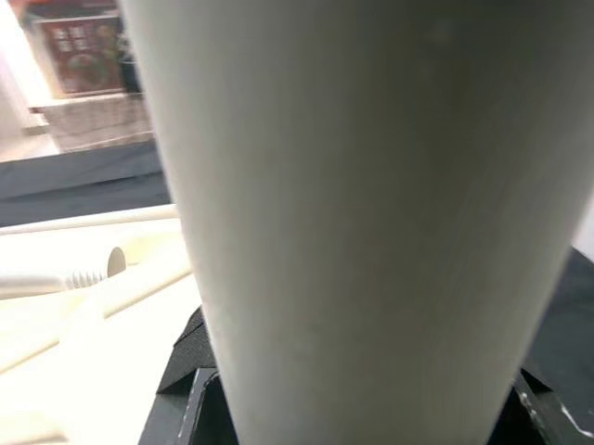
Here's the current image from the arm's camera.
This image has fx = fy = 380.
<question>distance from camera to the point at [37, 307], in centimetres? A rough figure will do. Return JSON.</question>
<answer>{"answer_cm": 27}</answer>
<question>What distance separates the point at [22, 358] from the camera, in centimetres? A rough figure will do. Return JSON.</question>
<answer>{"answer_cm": 25}</answer>
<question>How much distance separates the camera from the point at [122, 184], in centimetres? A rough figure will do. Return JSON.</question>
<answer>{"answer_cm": 47}</answer>
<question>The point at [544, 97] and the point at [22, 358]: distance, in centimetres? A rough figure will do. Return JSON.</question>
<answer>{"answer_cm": 31}</answer>
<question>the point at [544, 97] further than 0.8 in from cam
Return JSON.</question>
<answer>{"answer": true}</answer>
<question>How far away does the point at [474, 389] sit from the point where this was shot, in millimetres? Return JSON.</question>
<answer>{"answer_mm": 58}</answer>
